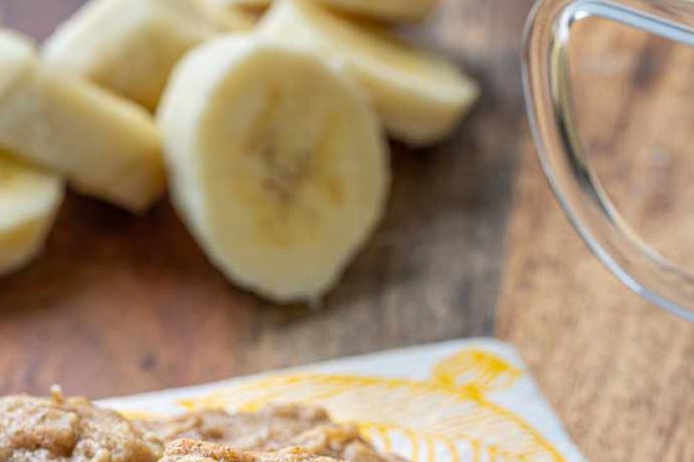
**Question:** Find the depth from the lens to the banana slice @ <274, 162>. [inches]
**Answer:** About 14.2in.

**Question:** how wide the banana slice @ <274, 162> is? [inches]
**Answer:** Around 1.2in across.

